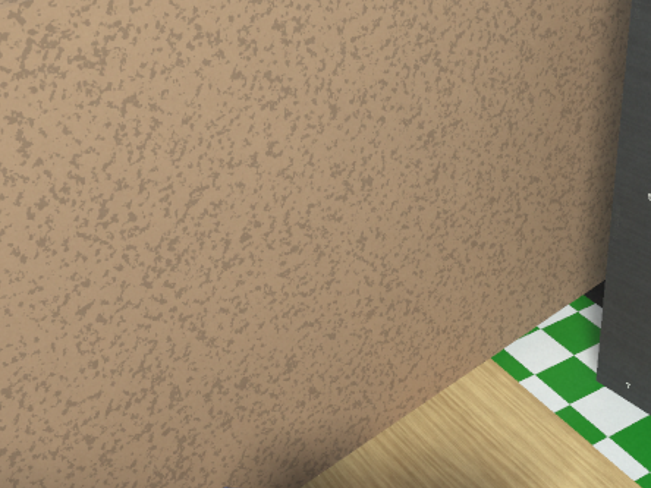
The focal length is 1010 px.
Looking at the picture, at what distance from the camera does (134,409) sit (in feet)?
1.08

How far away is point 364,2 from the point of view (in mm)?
324

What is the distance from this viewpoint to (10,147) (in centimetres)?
26.4

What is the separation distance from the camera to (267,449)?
383 mm

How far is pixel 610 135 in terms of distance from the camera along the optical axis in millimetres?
456

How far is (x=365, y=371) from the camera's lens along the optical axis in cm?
40.4

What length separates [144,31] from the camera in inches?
10.85

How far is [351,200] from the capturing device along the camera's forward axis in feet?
1.18

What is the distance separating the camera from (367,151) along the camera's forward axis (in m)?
0.35

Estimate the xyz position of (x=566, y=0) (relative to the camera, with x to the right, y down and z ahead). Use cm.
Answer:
(9.6, -9.7, 39.5)

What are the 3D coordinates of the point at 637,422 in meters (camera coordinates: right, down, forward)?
(0.131, 0.075, 0.424)

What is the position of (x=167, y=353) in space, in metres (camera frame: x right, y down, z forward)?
(-0.051, 0.035, 0.330)
